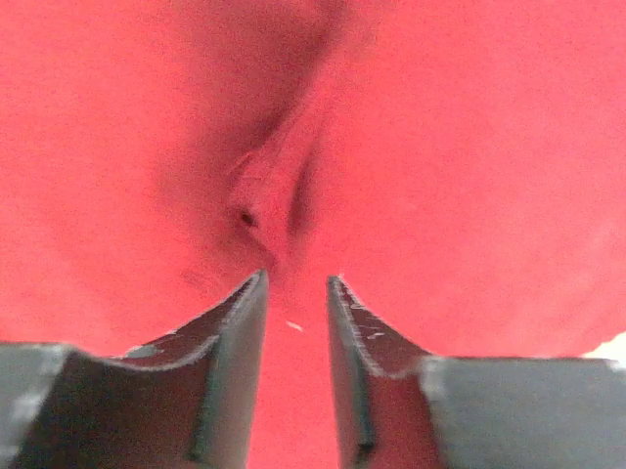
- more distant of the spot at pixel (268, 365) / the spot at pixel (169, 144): the spot at pixel (268, 365)
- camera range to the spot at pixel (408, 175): 195 millimeters
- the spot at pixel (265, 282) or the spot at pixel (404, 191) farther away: the spot at pixel (404, 191)
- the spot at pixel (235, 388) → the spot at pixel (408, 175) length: 141 millimeters
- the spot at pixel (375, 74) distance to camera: 168 millimeters
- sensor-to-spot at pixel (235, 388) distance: 91 millimeters
